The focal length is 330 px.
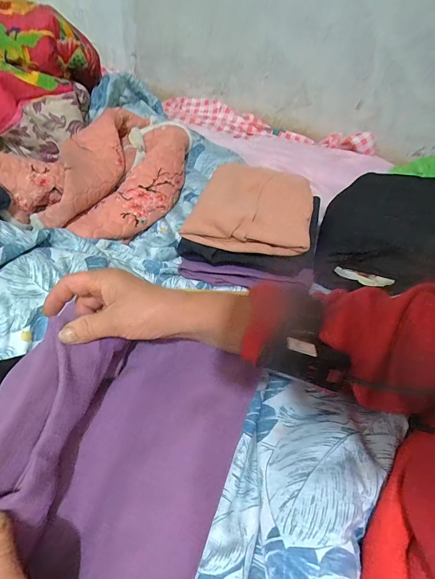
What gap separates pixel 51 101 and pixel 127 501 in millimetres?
842

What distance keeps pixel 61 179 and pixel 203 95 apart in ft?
2.261

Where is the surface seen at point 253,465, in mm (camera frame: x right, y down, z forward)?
(34, 172, 307)

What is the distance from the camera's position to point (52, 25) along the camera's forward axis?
76.7cm

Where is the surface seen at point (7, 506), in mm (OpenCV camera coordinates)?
(-151, 156, 211)

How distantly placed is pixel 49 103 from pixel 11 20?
161 mm

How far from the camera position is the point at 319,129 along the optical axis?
3.603ft

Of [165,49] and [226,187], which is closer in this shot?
[226,187]

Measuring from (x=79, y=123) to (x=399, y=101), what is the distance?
0.854 metres

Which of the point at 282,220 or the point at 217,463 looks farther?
the point at 282,220

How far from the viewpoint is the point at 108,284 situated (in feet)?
0.937

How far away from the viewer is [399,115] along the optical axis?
3.490 ft

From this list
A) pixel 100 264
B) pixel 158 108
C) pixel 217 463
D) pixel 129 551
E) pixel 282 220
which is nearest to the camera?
pixel 129 551

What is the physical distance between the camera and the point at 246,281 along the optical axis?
2.097ft

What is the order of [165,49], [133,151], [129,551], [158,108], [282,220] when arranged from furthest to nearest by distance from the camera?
[165,49] → [158,108] → [133,151] → [282,220] → [129,551]

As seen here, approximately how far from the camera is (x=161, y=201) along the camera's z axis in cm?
73.6

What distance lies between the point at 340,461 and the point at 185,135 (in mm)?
793

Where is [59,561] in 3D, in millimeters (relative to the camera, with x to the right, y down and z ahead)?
(-131, 225, 239)

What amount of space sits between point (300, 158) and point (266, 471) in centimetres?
84.2

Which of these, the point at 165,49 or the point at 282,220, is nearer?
the point at 282,220

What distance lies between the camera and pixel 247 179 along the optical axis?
698 mm

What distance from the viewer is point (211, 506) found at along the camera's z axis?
0.252 metres

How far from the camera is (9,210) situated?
668 mm
